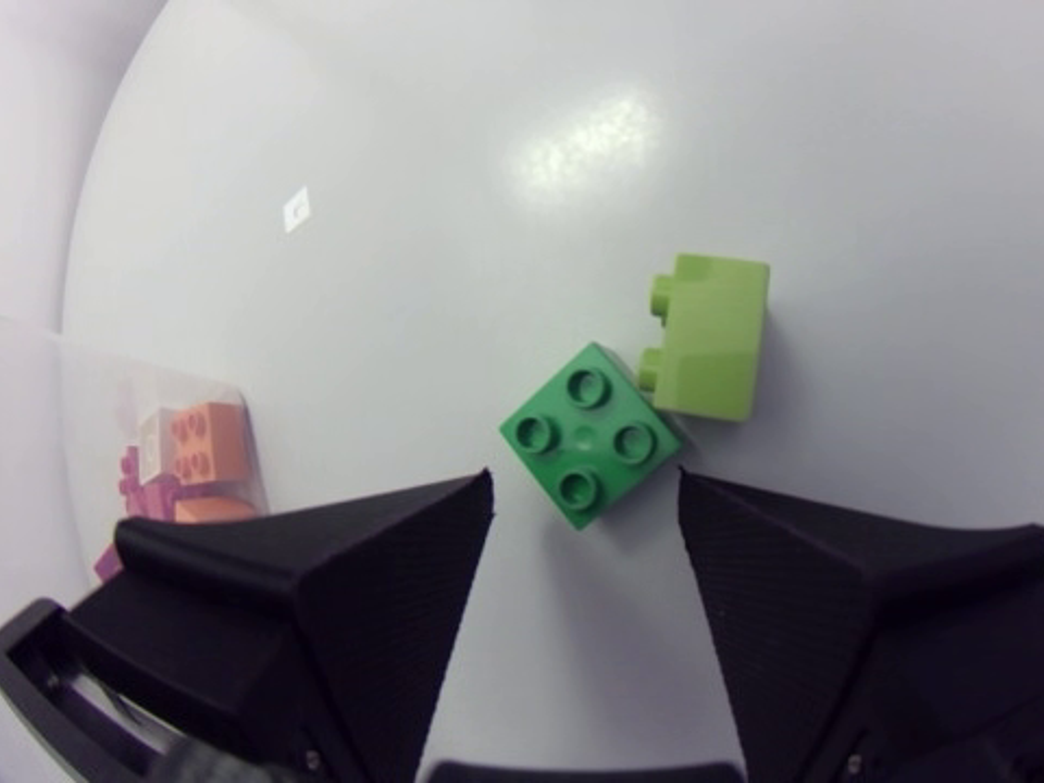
- From the camera's angle, does the orange brick @ 205,425 head right if it's pushed at the green brick @ 588,433?
A: no
B: yes
- B
- Which side of the orange brick @ 205,425 is the green brick @ 588,433 not on, right or left?
A: left
B: right
- A
